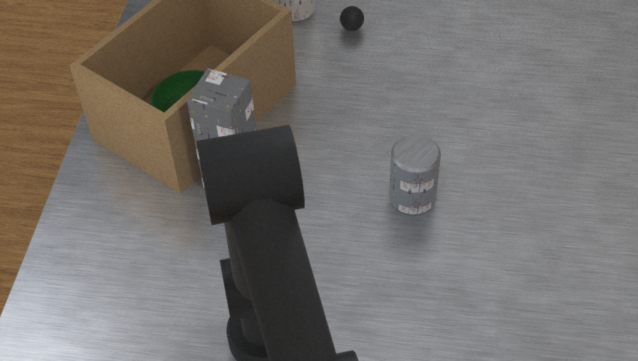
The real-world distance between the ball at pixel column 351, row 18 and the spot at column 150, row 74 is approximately 0.38 m.
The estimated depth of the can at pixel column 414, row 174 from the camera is 1.40 m.
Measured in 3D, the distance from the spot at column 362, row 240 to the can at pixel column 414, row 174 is 0.14 m.
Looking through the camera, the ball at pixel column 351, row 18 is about 1.71 m away.
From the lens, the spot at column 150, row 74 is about 1.62 m away.
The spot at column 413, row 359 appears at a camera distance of 1.32 m.
